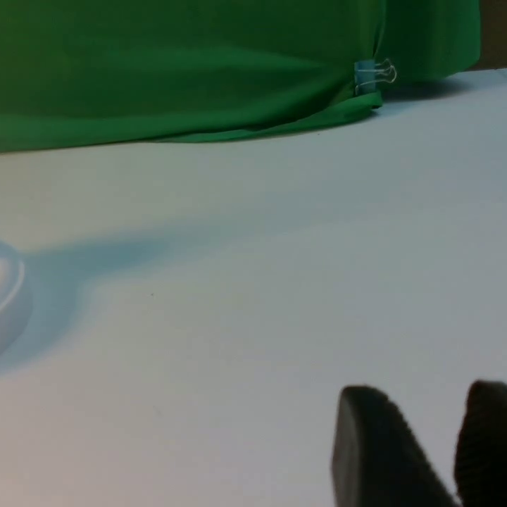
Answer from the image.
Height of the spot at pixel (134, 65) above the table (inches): 2.9
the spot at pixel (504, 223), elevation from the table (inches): 0.0
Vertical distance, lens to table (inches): 9.9
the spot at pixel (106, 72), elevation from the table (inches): 2.7
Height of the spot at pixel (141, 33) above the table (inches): 3.9
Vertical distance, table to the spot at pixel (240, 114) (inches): 0.7
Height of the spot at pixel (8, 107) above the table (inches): 1.8
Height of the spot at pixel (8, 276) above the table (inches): 1.2
